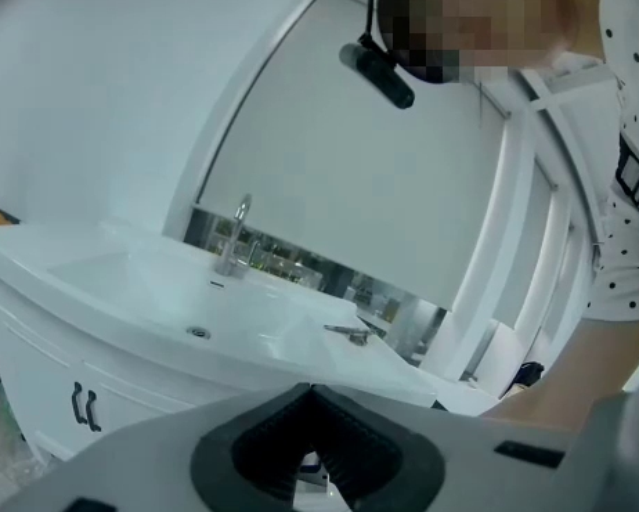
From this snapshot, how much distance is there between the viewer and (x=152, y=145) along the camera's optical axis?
1.826 ft

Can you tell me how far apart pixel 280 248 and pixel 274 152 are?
476mm

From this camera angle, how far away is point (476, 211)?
3.777ft

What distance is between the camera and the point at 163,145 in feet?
1.865

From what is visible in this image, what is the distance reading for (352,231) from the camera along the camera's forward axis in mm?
954

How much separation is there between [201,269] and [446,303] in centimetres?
131.1

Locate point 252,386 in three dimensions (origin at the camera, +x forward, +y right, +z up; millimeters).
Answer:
(239, -90, -175)

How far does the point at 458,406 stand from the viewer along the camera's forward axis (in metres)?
0.757

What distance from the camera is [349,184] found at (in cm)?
92.7

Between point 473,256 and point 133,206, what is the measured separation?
1.733 m

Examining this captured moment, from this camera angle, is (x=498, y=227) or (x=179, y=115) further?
(x=498, y=227)

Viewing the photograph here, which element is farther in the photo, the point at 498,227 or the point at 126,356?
the point at 498,227

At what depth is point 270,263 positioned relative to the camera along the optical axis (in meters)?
1.097

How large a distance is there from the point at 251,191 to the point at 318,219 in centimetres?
30.8

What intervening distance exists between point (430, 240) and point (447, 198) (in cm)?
26.3

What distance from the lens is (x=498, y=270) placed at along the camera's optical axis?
1055 millimetres

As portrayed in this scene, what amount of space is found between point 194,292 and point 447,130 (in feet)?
4.798

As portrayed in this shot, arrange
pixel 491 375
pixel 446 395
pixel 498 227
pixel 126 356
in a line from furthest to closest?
pixel 491 375
pixel 498 227
pixel 446 395
pixel 126 356

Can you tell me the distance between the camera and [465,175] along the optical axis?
3.605 feet

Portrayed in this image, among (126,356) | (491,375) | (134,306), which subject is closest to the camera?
(126,356)

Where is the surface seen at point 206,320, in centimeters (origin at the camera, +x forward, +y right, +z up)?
(51.9, -31.7, -17.6)

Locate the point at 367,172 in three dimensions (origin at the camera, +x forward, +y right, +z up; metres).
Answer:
(0.941, 0.221, 0.389)

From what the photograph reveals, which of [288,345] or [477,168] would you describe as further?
[477,168]
